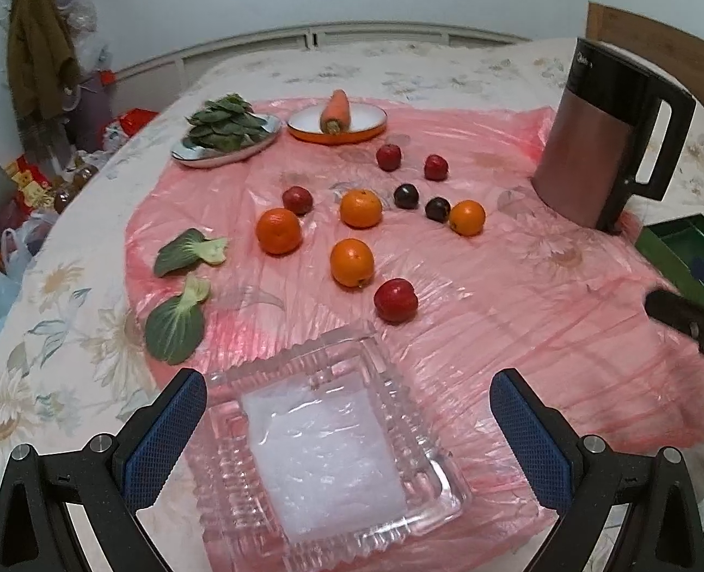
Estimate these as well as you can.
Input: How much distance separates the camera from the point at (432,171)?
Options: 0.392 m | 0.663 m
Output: 0.392 m
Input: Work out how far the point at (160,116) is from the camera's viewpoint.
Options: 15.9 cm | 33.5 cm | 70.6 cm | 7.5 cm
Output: 70.6 cm
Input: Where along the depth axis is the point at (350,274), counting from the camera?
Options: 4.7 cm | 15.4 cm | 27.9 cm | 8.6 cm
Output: 27.9 cm
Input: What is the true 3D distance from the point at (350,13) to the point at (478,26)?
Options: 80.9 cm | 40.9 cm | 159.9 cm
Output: 80.9 cm
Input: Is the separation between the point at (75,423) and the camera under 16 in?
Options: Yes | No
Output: Yes
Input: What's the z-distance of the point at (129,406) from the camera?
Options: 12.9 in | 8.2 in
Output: 8.2 in
